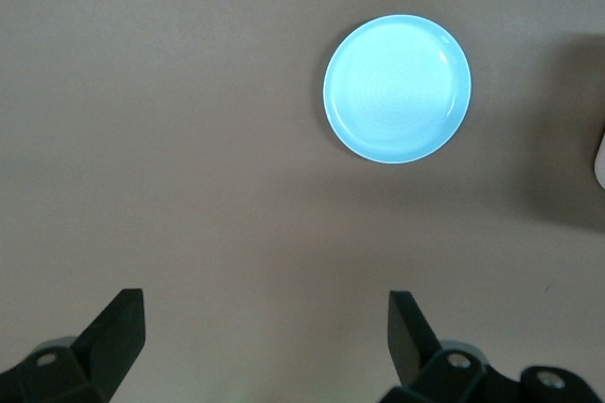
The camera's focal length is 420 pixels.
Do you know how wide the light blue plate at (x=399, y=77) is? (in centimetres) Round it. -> approximately 18 centimetres
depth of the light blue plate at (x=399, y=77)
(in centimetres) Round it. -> approximately 53 centimetres
